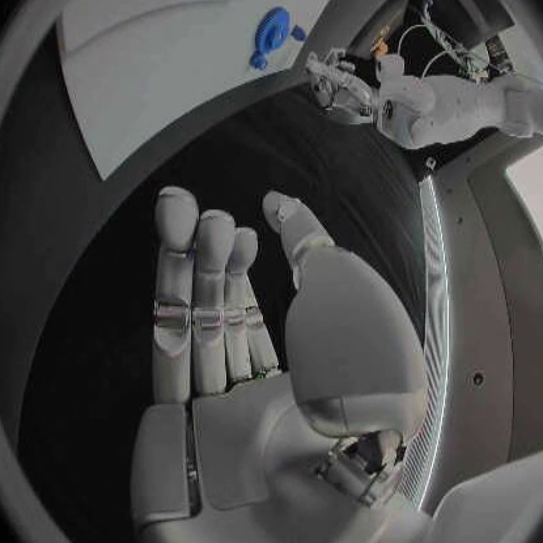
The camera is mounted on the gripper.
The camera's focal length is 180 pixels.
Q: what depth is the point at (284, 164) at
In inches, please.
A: 33.5 in
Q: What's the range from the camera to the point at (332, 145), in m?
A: 1.118 m
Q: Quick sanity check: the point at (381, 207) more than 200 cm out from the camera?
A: no
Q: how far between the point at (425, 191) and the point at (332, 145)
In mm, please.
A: 2200 mm
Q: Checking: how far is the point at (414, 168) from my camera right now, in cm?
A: 221.2 cm
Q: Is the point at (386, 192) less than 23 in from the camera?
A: no
